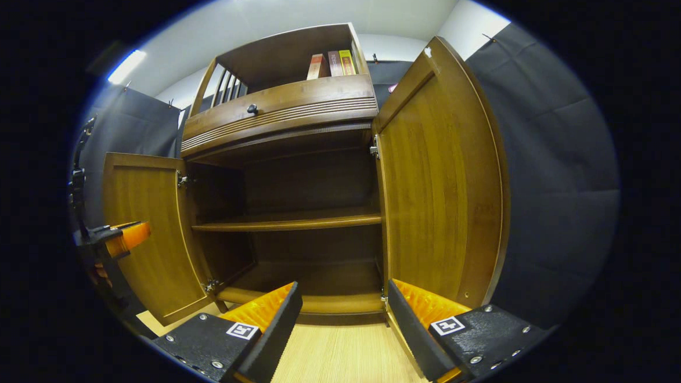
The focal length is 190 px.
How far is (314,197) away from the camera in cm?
75.6

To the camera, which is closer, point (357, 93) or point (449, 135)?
point (449, 135)

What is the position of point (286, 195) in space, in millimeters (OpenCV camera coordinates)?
(-229, 20, 766)

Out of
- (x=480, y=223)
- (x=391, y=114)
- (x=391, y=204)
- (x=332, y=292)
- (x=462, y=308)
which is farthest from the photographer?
(x=332, y=292)

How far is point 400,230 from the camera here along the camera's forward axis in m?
0.290

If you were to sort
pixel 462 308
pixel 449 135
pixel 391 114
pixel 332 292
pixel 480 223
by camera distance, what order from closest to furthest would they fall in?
pixel 462 308
pixel 480 223
pixel 449 135
pixel 391 114
pixel 332 292

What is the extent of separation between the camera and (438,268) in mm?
160

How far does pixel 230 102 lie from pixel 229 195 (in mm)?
431

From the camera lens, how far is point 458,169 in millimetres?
124

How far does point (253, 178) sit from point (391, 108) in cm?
71.2

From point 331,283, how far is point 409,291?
1.794 feet

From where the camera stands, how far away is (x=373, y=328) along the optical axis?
0.400m

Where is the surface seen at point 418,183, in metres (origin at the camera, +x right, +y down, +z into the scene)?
(0.093, -0.012, 0.208)

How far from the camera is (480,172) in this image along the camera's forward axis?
0.098 meters

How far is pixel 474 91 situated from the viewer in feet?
0.265

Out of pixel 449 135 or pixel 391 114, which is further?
pixel 391 114

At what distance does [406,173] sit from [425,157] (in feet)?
0.215

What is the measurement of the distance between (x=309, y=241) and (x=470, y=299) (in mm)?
745

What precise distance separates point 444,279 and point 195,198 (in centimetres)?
66.7

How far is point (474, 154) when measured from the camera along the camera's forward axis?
0.101 metres

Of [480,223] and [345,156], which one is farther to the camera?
[345,156]

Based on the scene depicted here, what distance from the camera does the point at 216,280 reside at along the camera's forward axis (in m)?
0.477

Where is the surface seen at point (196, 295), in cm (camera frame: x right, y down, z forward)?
(-46.1, 37.4, 36.3)
